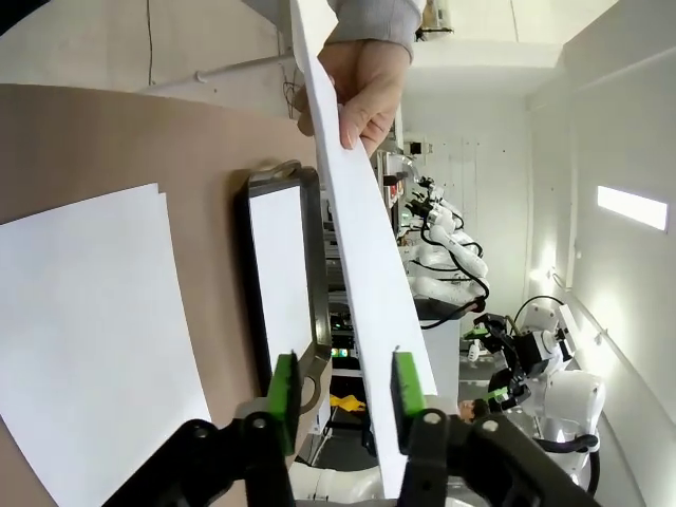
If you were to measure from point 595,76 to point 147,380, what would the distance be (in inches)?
145.86

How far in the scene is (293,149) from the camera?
640mm

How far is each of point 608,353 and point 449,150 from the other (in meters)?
3.39

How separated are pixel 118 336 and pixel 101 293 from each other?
40 millimetres

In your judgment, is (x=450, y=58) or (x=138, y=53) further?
(x=450, y=58)

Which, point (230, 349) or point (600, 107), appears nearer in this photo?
point (230, 349)

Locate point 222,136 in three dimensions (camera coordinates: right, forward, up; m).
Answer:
(-0.133, 0.420, 0.141)

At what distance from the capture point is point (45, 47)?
2.713 ft

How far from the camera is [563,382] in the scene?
59.4 cm

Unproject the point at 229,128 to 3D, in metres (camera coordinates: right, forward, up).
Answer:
(-0.130, 0.436, 0.157)

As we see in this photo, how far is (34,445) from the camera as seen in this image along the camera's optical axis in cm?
17.1

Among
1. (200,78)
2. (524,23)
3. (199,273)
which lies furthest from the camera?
(524,23)

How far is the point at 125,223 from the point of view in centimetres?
27.7

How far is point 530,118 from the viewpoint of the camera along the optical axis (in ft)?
14.87

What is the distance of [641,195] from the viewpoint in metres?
2.10

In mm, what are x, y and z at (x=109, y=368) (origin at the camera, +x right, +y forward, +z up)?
(-178, 254, -87)

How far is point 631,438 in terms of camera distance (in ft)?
6.57

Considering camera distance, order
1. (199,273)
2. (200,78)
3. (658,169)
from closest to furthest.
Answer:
(199,273), (200,78), (658,169)

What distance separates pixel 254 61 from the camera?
99.1 cm

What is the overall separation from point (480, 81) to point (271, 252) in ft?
14.87

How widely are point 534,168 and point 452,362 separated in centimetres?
368.4

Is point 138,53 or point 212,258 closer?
point 212,258

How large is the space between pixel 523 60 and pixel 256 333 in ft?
13.89
